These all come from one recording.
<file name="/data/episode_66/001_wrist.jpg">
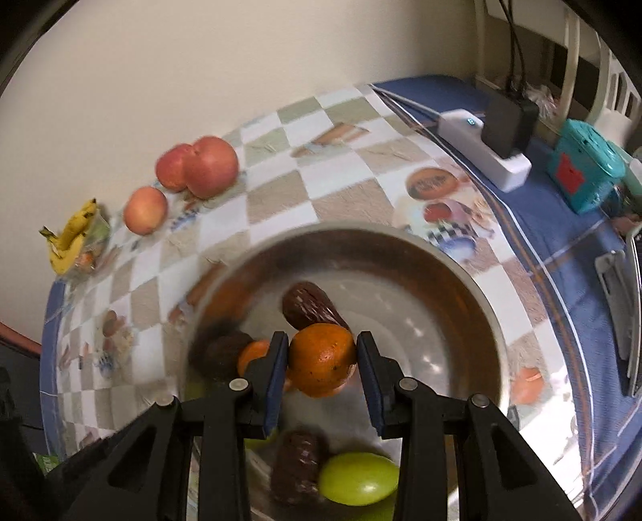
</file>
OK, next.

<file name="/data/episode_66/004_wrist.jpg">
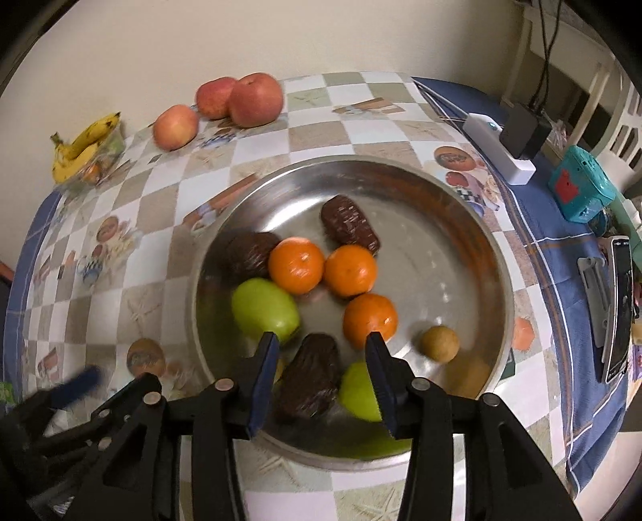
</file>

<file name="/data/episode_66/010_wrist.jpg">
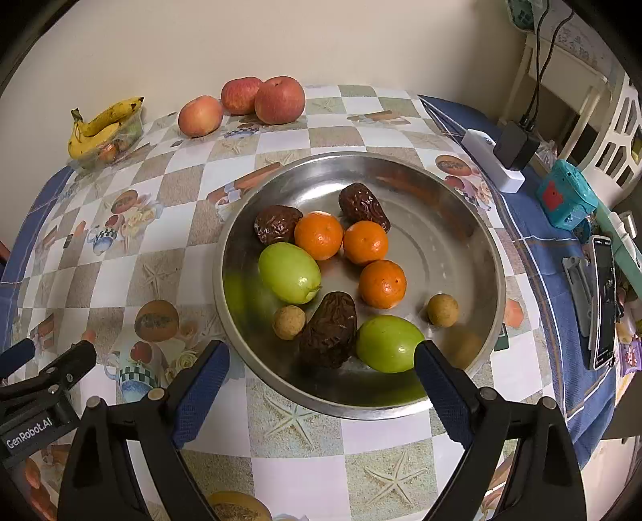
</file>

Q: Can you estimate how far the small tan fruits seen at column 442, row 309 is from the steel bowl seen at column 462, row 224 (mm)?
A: approx 93 millimetres
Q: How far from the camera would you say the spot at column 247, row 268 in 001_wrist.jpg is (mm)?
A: Somewhere near 191 millimetres.
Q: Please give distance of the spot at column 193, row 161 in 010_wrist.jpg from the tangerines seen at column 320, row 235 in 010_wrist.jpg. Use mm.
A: Somewhere around 224 millimetres.
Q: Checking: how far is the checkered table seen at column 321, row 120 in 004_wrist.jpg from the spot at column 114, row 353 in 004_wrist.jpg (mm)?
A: 358 millimetres
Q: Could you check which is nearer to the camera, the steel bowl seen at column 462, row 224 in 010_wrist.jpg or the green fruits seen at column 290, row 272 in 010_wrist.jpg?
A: The green fruits, by the look of it.
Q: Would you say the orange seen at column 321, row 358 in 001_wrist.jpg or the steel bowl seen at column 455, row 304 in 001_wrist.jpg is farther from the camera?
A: The steel bowl is the more distant one.
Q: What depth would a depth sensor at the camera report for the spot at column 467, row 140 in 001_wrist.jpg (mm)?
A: That's 200 millimetres.
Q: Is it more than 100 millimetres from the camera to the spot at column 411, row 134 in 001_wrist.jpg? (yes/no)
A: Yes.
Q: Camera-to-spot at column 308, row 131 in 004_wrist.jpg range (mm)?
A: Estimated at 254 millimetres.
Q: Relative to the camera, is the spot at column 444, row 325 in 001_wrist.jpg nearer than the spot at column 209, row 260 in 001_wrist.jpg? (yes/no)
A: Yes.
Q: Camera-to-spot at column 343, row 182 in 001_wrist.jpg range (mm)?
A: About 226 millimetres from the camera.
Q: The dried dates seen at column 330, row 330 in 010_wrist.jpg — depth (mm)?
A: Its depth is about 150 millimetres.
